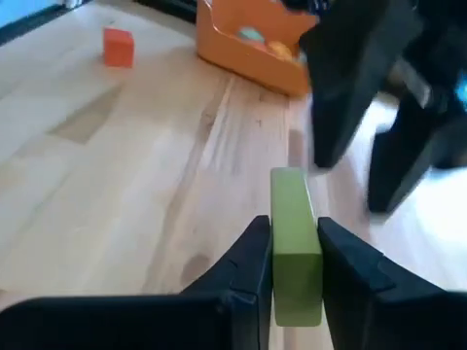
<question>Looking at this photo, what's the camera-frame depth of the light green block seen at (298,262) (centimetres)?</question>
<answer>Around 8.7 cm</answer>
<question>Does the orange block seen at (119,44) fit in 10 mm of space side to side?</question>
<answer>No</answer>
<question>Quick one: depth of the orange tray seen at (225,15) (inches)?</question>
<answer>Around 19.4 in</answer>
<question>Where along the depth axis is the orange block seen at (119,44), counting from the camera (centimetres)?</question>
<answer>Around 34.7 cm</answer>
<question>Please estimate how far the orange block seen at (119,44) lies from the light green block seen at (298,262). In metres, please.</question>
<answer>Around 0.355 m</answer>
